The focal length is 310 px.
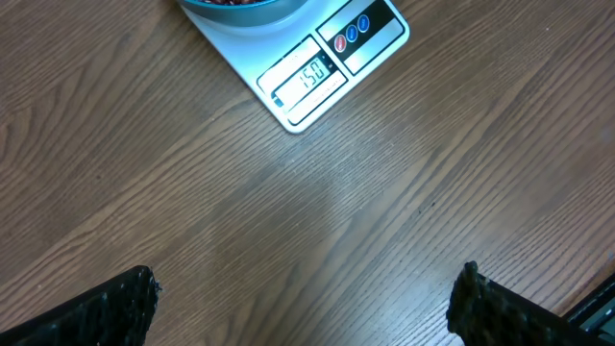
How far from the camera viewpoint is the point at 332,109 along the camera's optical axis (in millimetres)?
306

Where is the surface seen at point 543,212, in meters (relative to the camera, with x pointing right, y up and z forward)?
(0.233, -0.039, 0.307)

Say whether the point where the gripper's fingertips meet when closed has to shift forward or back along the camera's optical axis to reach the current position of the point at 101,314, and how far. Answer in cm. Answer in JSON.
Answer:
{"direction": "back", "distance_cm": 2.4}

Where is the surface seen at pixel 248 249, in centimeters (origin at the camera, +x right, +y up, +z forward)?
(-5.8, -7.3, 30.2)

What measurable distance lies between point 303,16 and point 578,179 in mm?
312

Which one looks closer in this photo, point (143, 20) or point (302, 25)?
point (302, 25)

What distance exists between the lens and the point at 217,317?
0.985ft

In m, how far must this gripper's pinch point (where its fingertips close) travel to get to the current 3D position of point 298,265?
0.215

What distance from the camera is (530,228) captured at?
0.307m

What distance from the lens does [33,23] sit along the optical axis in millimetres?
305

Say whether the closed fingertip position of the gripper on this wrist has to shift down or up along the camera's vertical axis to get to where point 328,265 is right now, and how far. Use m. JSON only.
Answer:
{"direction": "down", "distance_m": 0.055}

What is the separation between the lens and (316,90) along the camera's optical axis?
0.290 m

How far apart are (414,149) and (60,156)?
34.8 cm

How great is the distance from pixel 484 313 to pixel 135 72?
340 mm

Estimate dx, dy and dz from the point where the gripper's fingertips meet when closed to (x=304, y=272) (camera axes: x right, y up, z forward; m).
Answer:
(-0.004, -0.062, 0.207)

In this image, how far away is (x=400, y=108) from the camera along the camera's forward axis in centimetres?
30.8

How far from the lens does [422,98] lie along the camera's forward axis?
30.8 cm

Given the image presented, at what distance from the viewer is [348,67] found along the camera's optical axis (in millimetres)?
291

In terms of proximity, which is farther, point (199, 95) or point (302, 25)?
point (199, 95)

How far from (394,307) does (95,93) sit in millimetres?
360

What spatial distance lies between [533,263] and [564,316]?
0.060 metres

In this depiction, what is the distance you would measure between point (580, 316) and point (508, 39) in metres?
0.282

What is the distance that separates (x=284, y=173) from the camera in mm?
304

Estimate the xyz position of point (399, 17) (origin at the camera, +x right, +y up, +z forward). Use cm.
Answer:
(8.5, 14.7, 29.2)
